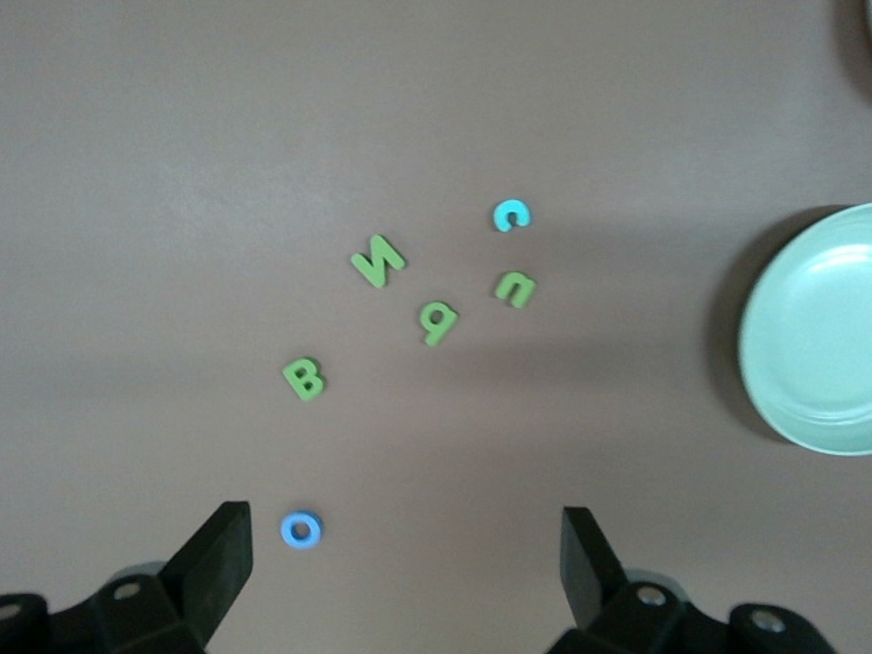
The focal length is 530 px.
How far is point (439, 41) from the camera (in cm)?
37.5
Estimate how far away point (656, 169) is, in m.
0.396
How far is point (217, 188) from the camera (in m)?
0.391
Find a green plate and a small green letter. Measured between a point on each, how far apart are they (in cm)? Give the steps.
Green plate: at (807, 320), depth ≈ 41.7 cm
Small green letter: at (438, 316), depth ≈ 41.4 cm
Offset across the image ≈ 29.4 cm
Depth offset = 41.7 - 41.4 = 0.3 cm
Total distance = √(offset across the image² + depth offset²) = √(29.4² + 0.3²) = 29.4 cm
